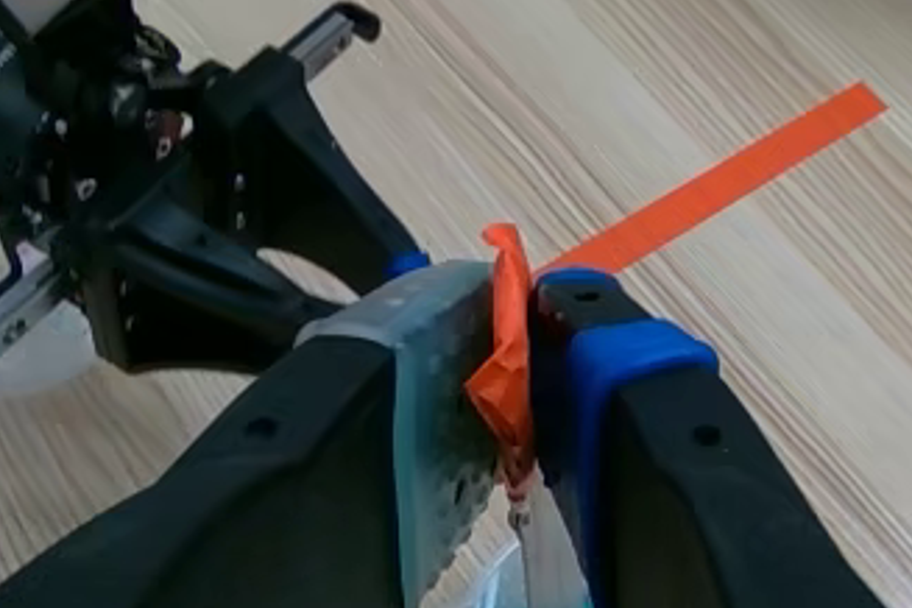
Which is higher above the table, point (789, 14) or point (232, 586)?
point (232, 586)
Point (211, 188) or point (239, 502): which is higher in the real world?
point (239, 502)
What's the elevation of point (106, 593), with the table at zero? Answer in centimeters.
about 33.1cm
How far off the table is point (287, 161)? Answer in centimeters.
about 17.7cm
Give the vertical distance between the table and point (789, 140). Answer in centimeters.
about 0.0cm
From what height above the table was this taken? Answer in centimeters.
about 40.1cm
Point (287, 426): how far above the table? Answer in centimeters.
about 31.8cm
